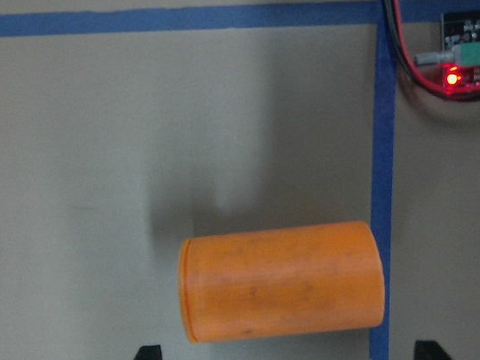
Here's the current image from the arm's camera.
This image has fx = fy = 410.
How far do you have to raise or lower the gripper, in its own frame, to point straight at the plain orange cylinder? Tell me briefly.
29 millimeters up relative to the gripper axis.
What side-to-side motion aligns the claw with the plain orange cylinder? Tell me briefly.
It comes to 10 millimeters right.
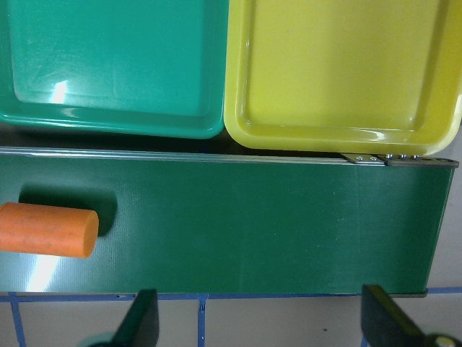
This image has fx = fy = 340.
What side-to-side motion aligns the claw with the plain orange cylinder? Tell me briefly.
It comes to 186 millimeters left.
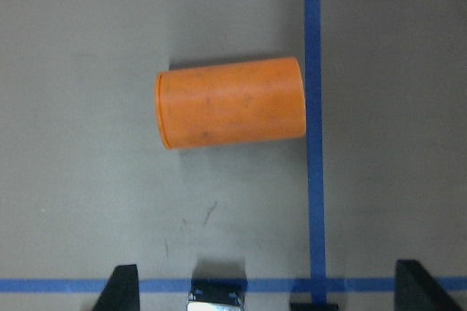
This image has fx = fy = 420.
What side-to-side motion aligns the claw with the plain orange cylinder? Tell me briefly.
It comes to 2 millimeters left.
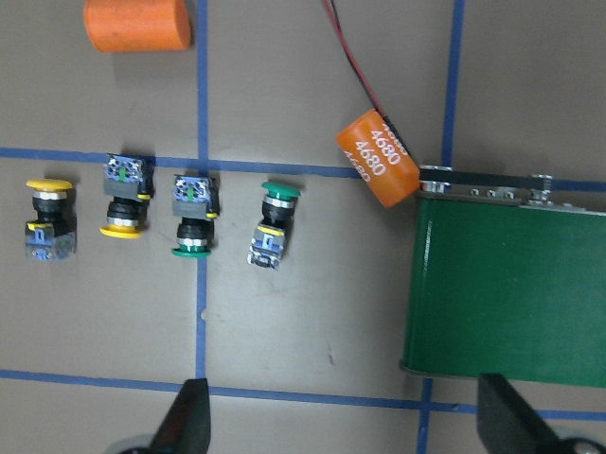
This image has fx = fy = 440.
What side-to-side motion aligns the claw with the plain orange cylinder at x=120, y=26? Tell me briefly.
It comes to 174 millimeters left.
